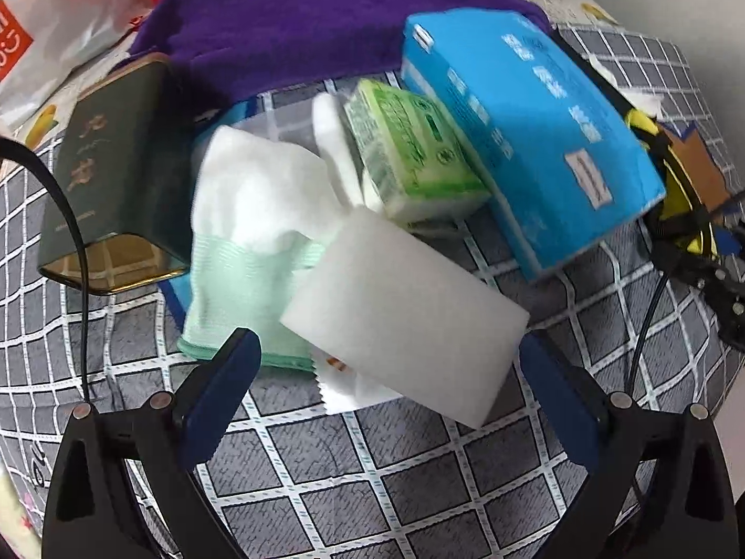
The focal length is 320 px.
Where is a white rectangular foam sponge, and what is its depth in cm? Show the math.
Pixel: (388, 306)
Opposite edges: (375, 380), (450, 260)
Apparent size = sqrt((450 - 375)^2 + (380 - 260)^2) = 142 px
Physical size ≈ 4.8 cm
Depth = focal length * physical size / apparent size = 320 * 4.8 / 142 = 10.8 cm
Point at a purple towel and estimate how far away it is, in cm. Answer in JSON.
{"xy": [295, 17], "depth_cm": 22.0}
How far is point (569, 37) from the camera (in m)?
0.24
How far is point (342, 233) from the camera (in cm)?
10.9
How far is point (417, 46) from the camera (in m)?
0.16
